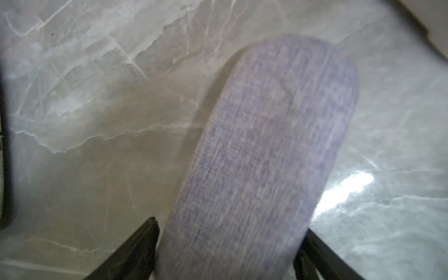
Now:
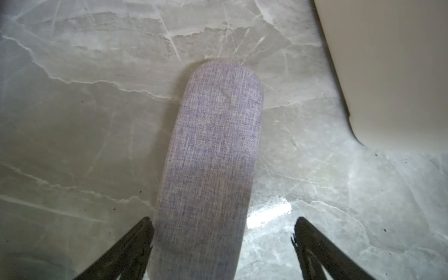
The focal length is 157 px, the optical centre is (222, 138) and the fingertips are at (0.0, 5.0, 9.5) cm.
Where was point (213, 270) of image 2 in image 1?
out of view
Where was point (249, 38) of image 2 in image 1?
[218, 7]
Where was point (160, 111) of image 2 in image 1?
[146, 146]
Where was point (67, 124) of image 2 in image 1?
[76, 190]
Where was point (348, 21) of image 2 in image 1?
out of view
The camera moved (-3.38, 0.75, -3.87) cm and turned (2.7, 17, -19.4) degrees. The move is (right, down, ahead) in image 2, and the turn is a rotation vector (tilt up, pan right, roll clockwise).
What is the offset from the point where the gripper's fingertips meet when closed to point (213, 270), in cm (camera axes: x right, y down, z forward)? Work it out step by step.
Same point in image 1: out of view, so can't triangulate
Estimated depth ≈ 10.2 cm
Right of the camera ≈ -0.6 cm
Down from the camera ≈ 8.0 cm
From the fingertips = (right, down, depth) - fingertips = (-0.6, 8.0, 10.2) - (0.0, 5.0, 9.5) = (-0.6, 3.0, 0.7) cm
Would closing now pinch that exact spot? no
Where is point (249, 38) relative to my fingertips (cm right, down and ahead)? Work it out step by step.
Same point in image 1: (218, 7)
Lens distortion: small
Without the rotation = (218, 7) rotated by (-2.7, -17, 19.4) degrees = (214, 16)
Shift in x = 214 - 249 = -35 px
Pixels from centre = 214 - 222 = -8 px
Depth = (focal length × move right - pixels from centre × move ahead) / shift = (157 × (-3.38) - (-8) × (-3.87)) / (-35) = (-530.66 - 30.96) / (-35) = -561.62 / (-35) = 16.0 cm
Right of the camera ≈ 2.7 cm
Down from the camera ≈ -9.5 cm
From the fingertips = (right, down, depth) - fingertips = (2.7, -9.5, 16.0) - (0.0, 5.0, 9.5) = (2.7, -14.5, 6.5) cm
Would closing now pinch that exact spot? no
